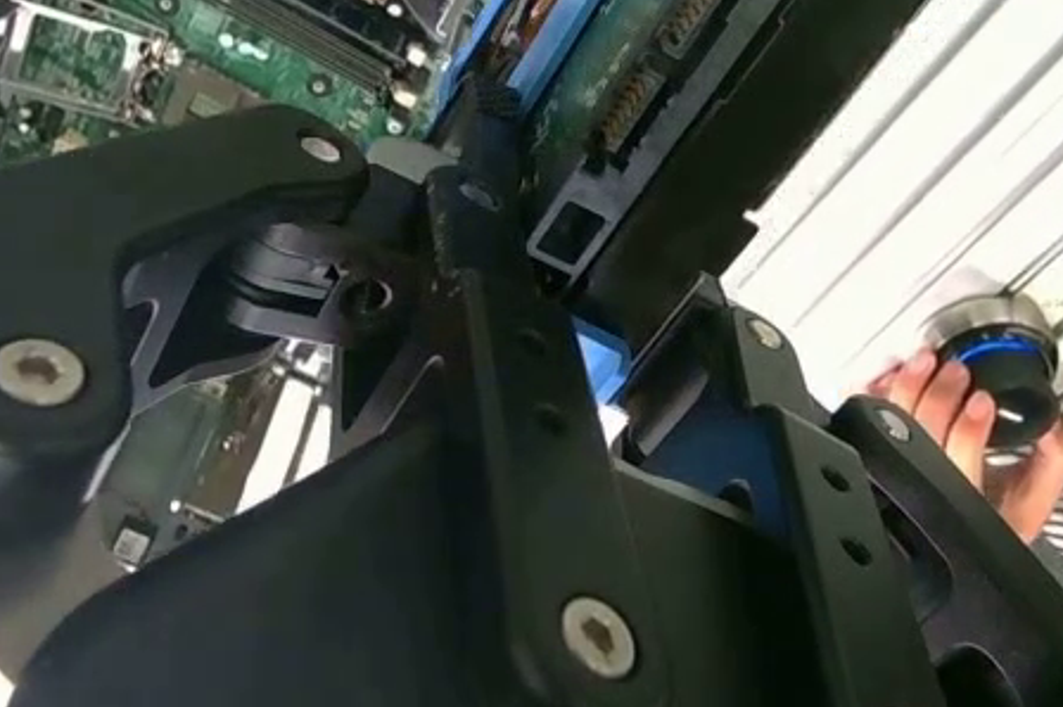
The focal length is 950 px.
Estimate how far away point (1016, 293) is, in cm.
48.2
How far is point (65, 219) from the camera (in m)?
0.081
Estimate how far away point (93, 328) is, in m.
0.072
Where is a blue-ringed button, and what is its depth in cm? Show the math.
Location: (1000, 361)
Edges: (968, 297), (1045, 430)
Apparent span = √((1045 - 968)² + (430 - 297)²) = 154 px
Actual span ≈ 7.4 cm
Distance = focal length × actual span / apparent span = 950 × 7.4 / 154 = 45.6 cm
